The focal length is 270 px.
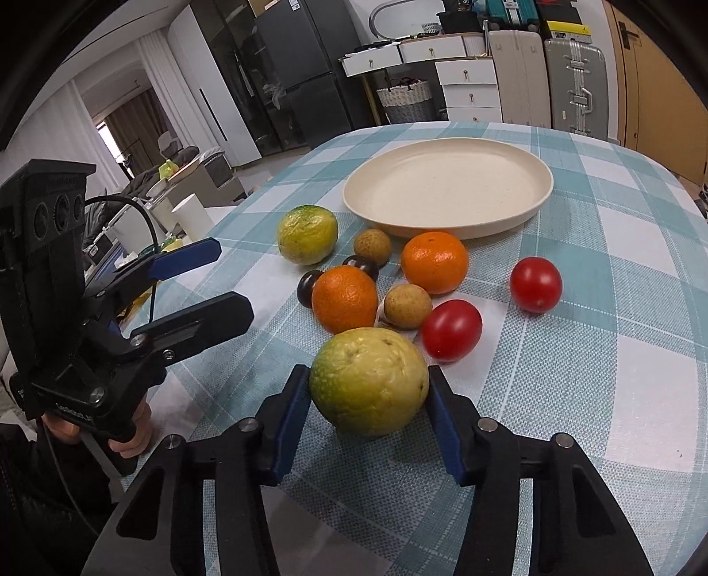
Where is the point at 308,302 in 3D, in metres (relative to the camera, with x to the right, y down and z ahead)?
(-0.037, -0.003, 0.169)

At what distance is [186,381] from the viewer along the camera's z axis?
180mm

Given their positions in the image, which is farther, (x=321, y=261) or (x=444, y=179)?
(x=444, y=179)

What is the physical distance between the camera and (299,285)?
0.560 ft

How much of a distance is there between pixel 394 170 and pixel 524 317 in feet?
0.75

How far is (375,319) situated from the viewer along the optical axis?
149mm

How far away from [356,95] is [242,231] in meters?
1.91

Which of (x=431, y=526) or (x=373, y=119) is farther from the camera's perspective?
(x=373, y=119)

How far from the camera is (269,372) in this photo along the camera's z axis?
0.16 m

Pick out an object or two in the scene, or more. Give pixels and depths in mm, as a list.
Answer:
- guava (370,382): 90 mm

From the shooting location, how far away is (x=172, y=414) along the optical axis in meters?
0.16

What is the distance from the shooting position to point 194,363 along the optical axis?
0.19 metres

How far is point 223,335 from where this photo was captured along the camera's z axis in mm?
99

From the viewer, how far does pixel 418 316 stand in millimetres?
138

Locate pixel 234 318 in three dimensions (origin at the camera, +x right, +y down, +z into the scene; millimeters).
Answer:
(-53, 5, 100)

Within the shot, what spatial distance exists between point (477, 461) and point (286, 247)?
0.18 metres

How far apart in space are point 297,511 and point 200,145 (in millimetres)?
3716

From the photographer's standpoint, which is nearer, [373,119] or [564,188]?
[564,188]
